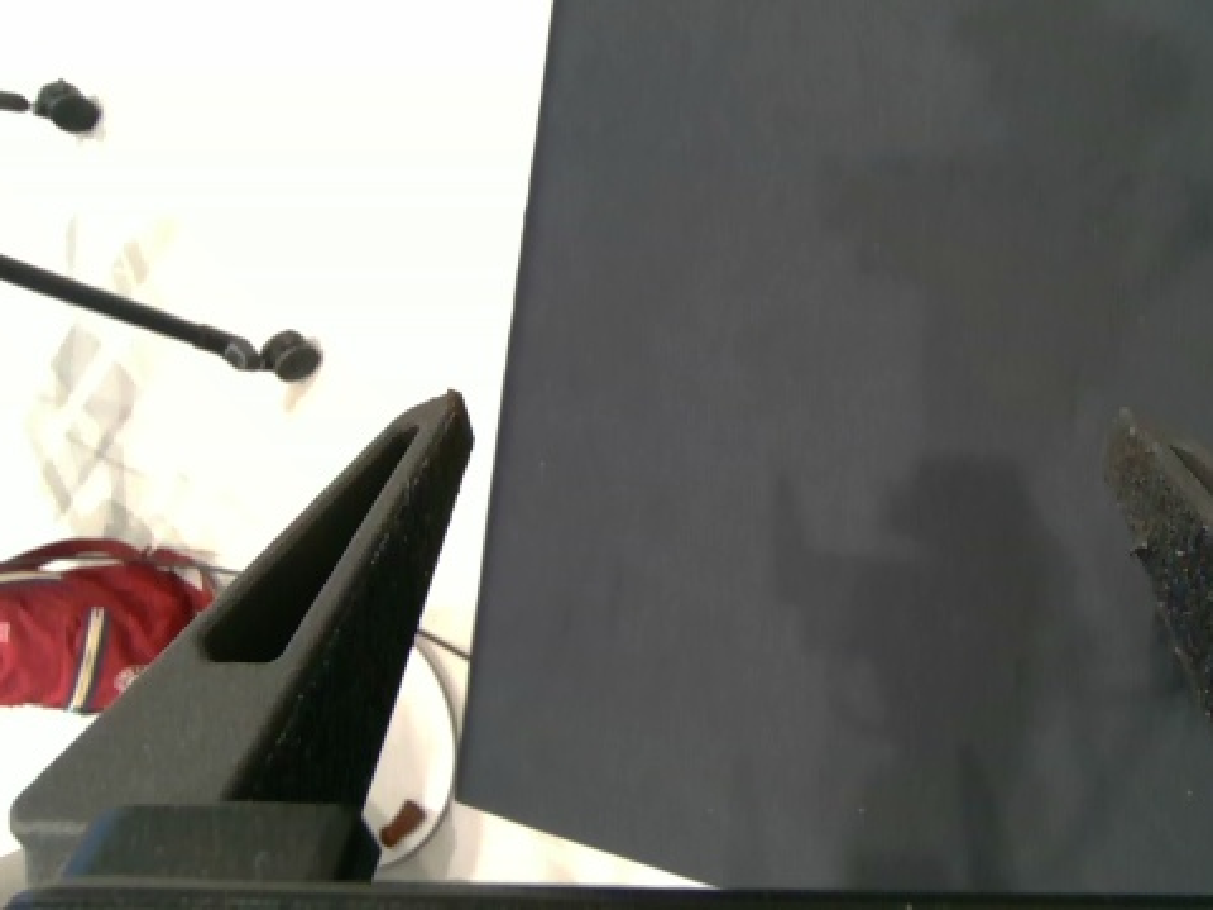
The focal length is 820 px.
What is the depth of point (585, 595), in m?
0.433
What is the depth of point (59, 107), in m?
1.556
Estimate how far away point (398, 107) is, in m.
1.346
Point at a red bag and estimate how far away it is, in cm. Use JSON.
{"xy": [31, 635], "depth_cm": 141.0}
